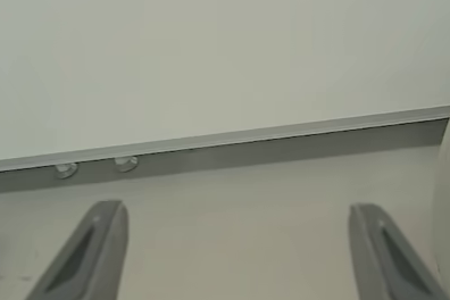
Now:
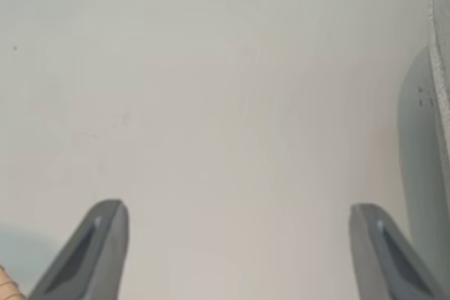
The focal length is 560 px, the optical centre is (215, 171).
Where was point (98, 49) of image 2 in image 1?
[205, 292]
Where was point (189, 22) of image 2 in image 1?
[268, 265]
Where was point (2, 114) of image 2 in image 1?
out of view
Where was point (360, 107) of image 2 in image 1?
out of view
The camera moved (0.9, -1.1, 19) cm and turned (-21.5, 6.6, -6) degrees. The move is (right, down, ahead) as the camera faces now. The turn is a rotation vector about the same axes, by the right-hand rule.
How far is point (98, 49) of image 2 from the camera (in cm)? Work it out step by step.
In image 1: (205, 292)
Lens distortion: small
Corrected for the turn = (205, 292) rotated by (21.5, -6.6, 6) degrees = (138, 74)
Parallax in x = 138 - 98 = 40 px
Pixels from centre = 138 - 215 = -77 px
Depth = (focal length · move right - pixels from centre · move ahead) / parallax = (560 · 0.9 - (-77) · 19) / 40 = (504 - (-1463)) / 40 = 1967 / 40 = 49.2 cm
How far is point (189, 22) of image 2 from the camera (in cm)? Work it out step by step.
In image 1: (268, 265)
Lens distortion: small
Corrected for the turn = (268, 265) rotated by (21.5, -6.6, 6) degrees = (204, 54)
Parallax in y = 54 - 22 = 32 px
Pixels from centre = 54 - 171 = -117 px
Depth = (focal length · move down - pixels from centre · move ahead) / parallax = (560 · (-1.1) - (-117) · 19) / 32 = (-616 - (-2223)) / 32 = 1607 / 32 = 50.2 cm
